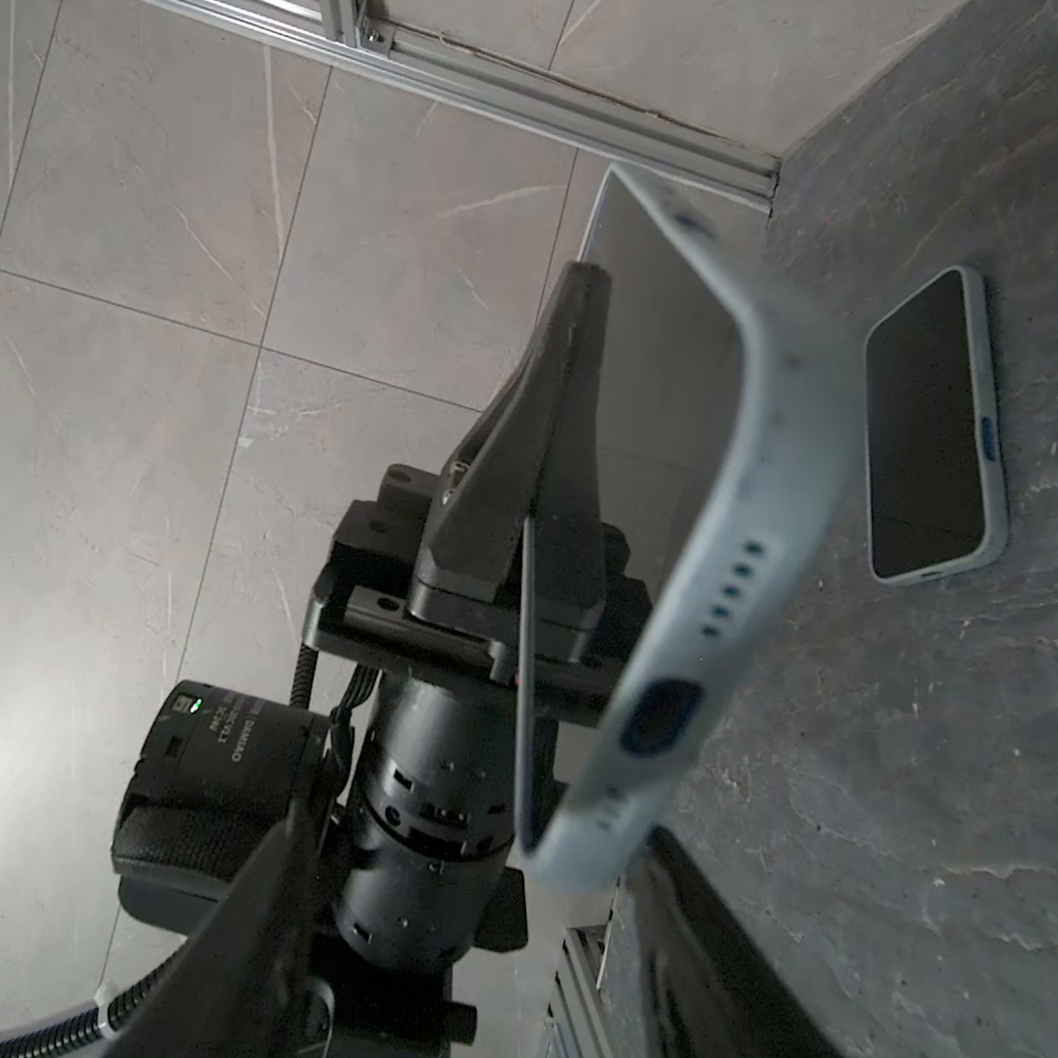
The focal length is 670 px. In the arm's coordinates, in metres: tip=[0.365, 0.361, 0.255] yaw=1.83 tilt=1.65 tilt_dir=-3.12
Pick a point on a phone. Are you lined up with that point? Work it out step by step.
Phone: pixel (935, 472)
Going straight down, the gripper lands: right of the image
Offset right in the image ≈ 0.070 m, after correcting for the viewing angle (in raw pixels, the point is left of the landing spot)
Offset up in the image ≈ 0.239 m
Image right, in the arm's axes = (cos(yaw), sin(yaw)) = (cos(1.83), sin(1.83)) = (-0.256, 0.967)
Image up, in the arm's axes = (-sin(yaw), cos(yaw)) = (-0.967, -0.256)
Move = offset right · image right + offset up · image up = 0.070 · (-0.256, 0.967) + 0.239 · (-0.967, -0.256) = (-0.249, 0.007) m
Goal = tip + move = (0.365, 0.361) + (-0.249, 0.007) = (0.116, 0.368) m
Distance to move = √((-0.249)² + 0.007²) = 0.249 m
Lined up (within 0.02 m)? 0.249 ≥ 0.02, so no
